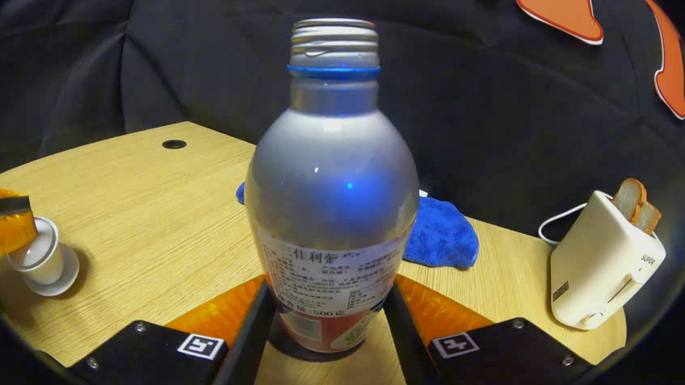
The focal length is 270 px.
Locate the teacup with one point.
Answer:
(45, 265)

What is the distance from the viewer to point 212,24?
0.39 m

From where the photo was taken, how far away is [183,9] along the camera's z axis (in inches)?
15.09

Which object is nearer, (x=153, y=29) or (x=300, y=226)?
(x=300, y=226)

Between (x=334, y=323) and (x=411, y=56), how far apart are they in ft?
1.21

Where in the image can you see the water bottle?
[332,193]

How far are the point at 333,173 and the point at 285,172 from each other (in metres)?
0.01

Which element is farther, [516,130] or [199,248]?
[516,130]

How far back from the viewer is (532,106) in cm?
28.0

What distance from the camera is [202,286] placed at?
0.680 ft

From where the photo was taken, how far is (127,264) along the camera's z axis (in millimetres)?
192

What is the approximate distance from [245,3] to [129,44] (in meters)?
0.42

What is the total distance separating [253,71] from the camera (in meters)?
0.42

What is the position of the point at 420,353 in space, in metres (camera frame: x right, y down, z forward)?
(0.029, 0.067, 0.073)

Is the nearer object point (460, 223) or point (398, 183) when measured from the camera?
point (398, 183)

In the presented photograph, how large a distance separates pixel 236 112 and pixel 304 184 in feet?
1.67

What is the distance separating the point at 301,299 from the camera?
0.10 m

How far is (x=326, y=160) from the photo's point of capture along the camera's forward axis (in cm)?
7.0

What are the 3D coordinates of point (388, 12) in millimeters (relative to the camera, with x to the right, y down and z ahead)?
(72, -291, 285)
